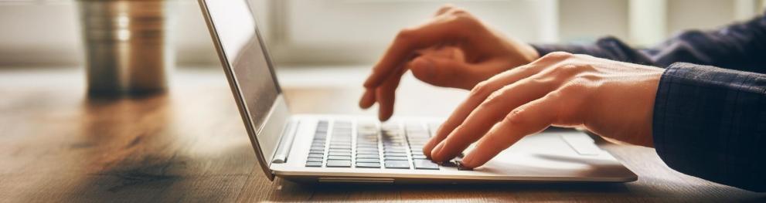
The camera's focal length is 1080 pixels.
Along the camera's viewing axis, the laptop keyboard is 30 inches out.
